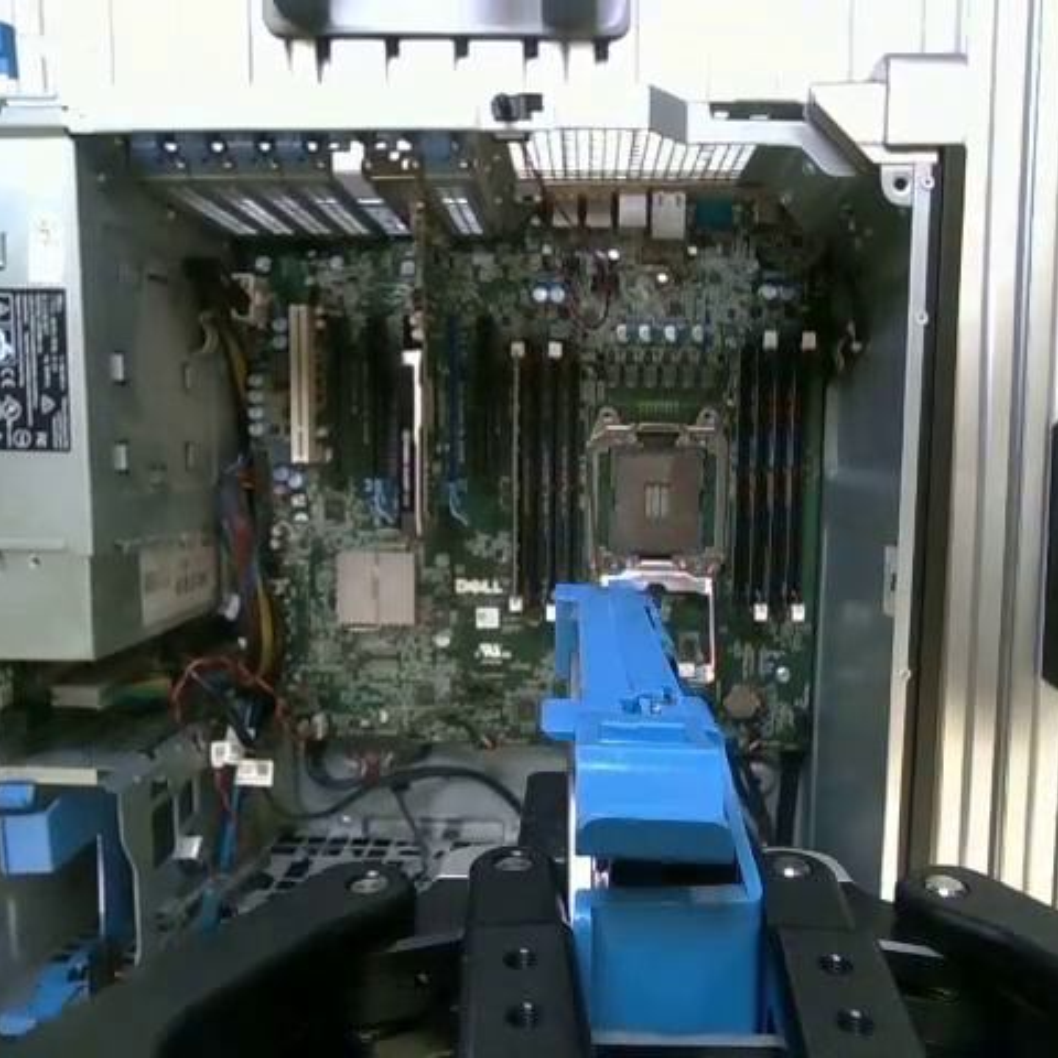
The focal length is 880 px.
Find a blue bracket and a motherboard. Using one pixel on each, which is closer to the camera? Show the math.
Blue bracket: pixel (671, 953), depth ≈ 10.4 cm
Motherboard: pixel (490, 424), depth ≈ 48.9 cm
Depths: 10.4 < 48.9
Answer: blue bracket
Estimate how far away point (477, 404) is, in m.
0.488
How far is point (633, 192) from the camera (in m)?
0.442
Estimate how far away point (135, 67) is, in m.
0.489
